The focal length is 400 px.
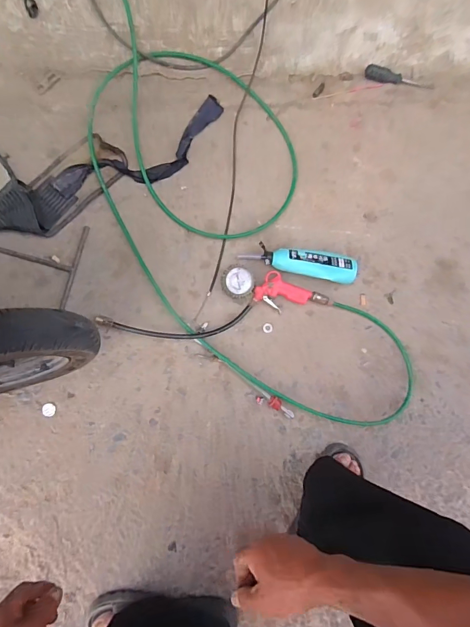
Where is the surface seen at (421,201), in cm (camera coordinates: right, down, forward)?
(44.3, -26.7, 96.0)

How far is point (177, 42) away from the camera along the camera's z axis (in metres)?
0.837

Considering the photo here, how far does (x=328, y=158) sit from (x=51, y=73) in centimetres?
61.7

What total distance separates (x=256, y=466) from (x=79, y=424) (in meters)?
0.378

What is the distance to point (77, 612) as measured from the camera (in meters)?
0.783

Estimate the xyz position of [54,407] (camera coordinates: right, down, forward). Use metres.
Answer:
(-0.366, 0.191, 0.794)

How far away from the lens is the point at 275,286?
0.852 m

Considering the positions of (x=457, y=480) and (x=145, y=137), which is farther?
(x=457, y=480)

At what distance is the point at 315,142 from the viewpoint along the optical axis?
2.968 ft

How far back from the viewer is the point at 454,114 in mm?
999

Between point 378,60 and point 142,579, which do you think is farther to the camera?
point 378,60

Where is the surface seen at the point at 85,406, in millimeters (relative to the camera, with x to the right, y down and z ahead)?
(-308, 192, 808)

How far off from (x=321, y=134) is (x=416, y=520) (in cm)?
78.0

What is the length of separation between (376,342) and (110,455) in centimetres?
62.6

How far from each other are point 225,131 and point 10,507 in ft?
2.955

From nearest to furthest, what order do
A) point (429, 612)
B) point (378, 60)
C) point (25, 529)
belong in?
point (429, 612) → point (25, 529) → point (378, 60)

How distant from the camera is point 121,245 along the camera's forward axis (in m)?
0.839

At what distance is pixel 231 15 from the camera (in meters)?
0.837

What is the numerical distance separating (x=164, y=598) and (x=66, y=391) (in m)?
0.462

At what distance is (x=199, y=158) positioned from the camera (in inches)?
33.83

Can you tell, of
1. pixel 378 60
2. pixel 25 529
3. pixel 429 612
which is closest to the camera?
pixel 429 612

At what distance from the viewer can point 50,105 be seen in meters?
0.822
